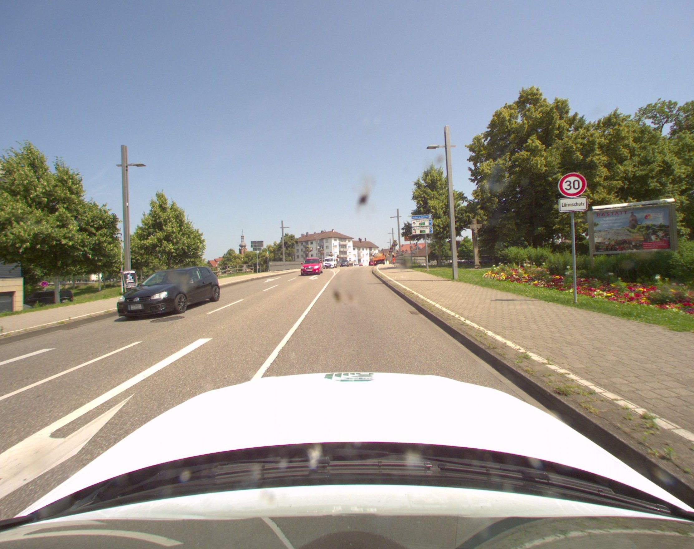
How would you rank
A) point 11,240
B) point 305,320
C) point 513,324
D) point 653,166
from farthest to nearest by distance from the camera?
point 653,166 → point 11,240 → point 305,320 → point 513,324

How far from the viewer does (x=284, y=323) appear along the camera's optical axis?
7348 mm

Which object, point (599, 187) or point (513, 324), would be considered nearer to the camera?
point (513, 324)

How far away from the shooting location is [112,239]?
16.3m

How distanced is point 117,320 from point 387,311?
8.31 meters

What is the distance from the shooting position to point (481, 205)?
2712cm

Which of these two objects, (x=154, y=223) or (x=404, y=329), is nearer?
(x=404, y=329)

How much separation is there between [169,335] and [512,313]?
24.9 ft

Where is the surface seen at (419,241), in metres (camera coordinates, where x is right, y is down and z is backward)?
(6.96, -3.20, -29.11)

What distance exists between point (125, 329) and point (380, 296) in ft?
26.3

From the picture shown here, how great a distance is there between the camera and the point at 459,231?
85.5ft

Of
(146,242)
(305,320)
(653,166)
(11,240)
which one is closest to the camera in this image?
(305,320)

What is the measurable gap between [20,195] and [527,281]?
76.4 feet

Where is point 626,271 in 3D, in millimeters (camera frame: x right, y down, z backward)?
(10626, -133, -11595)

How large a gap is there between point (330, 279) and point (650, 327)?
1663 cm

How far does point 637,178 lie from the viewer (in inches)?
988

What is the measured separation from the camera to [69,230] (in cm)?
1384

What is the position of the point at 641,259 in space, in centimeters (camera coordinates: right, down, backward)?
(1090, -57, -1127)

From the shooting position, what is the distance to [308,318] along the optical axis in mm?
7871

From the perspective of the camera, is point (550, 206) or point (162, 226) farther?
point (550, 206)

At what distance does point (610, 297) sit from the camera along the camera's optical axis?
8.02 m

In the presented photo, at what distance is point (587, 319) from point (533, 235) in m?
23.2

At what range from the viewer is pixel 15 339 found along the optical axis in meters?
7.27
